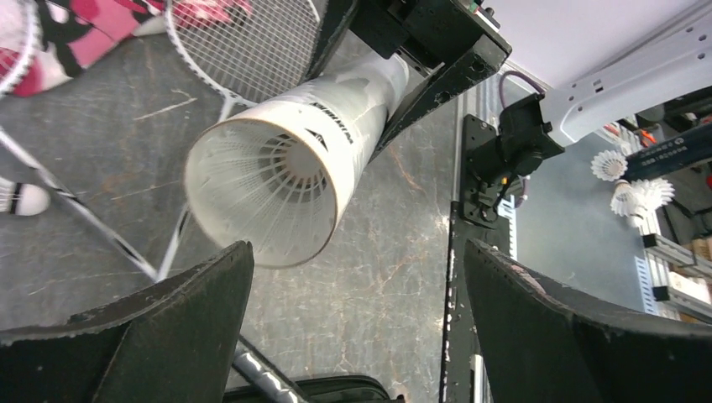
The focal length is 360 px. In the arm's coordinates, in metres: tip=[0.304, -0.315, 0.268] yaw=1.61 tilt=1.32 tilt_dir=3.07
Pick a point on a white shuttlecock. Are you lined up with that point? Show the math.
White shuttlecock: at (23, 197)
Spot straight below the gripper: (255, 315)
Error right in the picture: about -0.197 m
Error up in the picture: about 0.079 m
Picture right, in the arm's axes = (cos(yaw), sin(yaw)) = (cos(1.61), sin(1.61)) = (-0.039, 0.999)
Picture up, in the arm's axes = (-sin(yaw), cos(yaw)) = (-0.999, -0.039)
Move = error right * picture right + error up * picture up = -0.197 * (-0.039, 0.999) + 0.079 * (-0.999, -0.039) = (-0.071, -0.200) m
Goal = tip + move = (0.304, -0.315) + (-0.071, -0.200) = (0.233, -0.515) m
Length of the move = sqrt((-0.071)^2 + (-0.200)^2) = 0.212 m
Lined up (within 0.02 m)? 0.212 >= 0.02, so no
